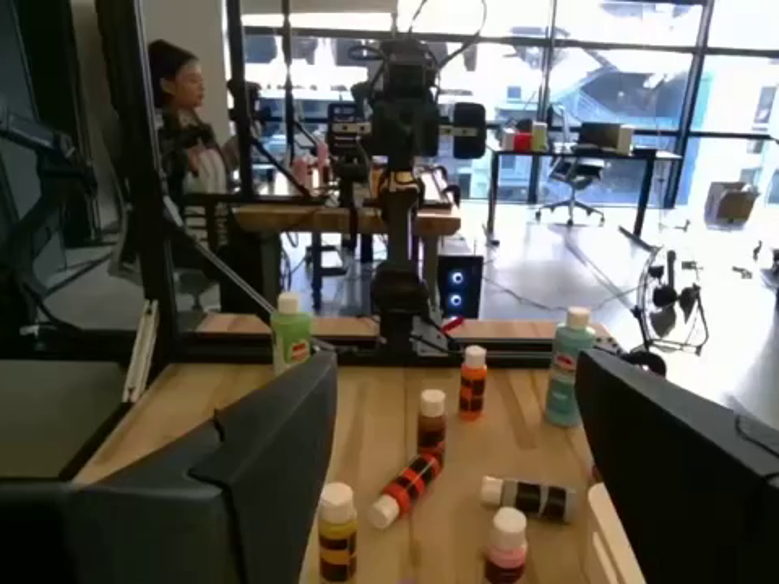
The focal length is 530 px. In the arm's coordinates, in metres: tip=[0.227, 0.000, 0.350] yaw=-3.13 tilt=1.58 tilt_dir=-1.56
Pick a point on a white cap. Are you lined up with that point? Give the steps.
White cap: at (336, 513)
Spot straight below the gripper: below the picture
Offset right in the picture ~ -0.077 m
Offset up in the picture ~ 0.252 m
Picture right, in the arm's axes = (cos(yaw), sin(yaw)) = (cos(-3.13), sin(-3.13)) = (-1.000, -0.012)
Picture up, in the arm's axes = (-sin(yaw), cos(yaw)) = (0.012, -1.000)
Move = offset right * picture right + offset up * picture up = -0.077 * (-1.000, -0.012) + 0.252 * (0.012, -1.000) = (0.080, -0.251) m
Goal = tip + move = (0.227, 0.000) + (0.080, -0.251) = (0.307, -0.251) m
Length of the move = sqrt(0.080**2 + (-0.251)**2) = 0.263 m
Lined up (within 0.02 m)? 0.263 >= 0.02, so no
